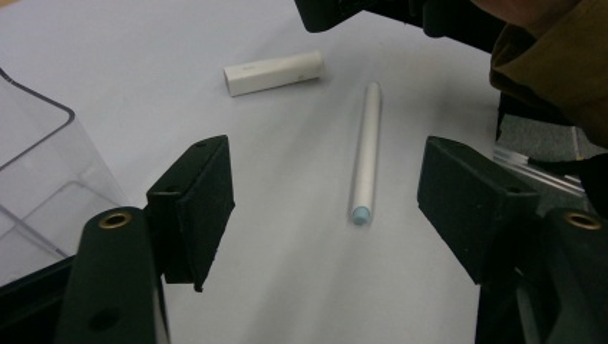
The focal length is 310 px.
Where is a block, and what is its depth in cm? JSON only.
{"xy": [273, 70], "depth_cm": 27.1}
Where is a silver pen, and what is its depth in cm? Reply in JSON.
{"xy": [366, 154], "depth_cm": 23.9}
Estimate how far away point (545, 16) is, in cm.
19.8
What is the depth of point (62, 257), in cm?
15.5
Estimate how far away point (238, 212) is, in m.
0.209
